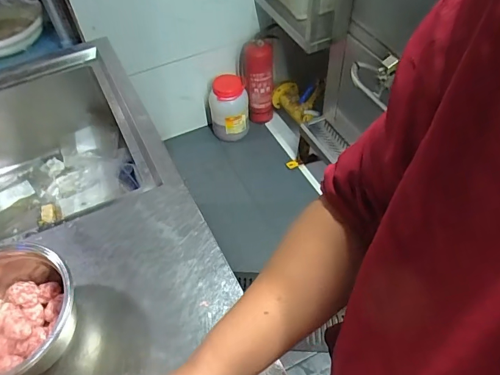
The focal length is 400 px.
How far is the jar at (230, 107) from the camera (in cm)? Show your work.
Opposite edges: (227, 73), (229, 141)
Real span ~ 32.1 cm
Apparent span = sqrt((229 - 227)**2 + (141 - 73)**2) = 68 px
Distance from the camera = focal length * real span / apparent span = 400 * 32.1 / 68 = 188.8 cm
